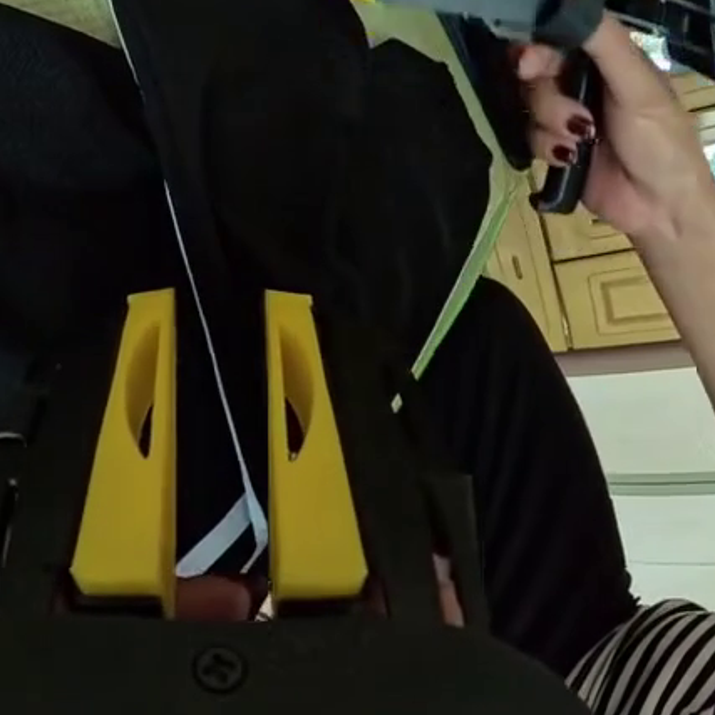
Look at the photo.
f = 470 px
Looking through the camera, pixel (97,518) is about 65 millimeters away.
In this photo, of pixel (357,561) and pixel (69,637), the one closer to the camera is pixel (69,637).
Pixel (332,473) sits 82 millimeters from the camera.
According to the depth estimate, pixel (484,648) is 57 millimeters from the camera.
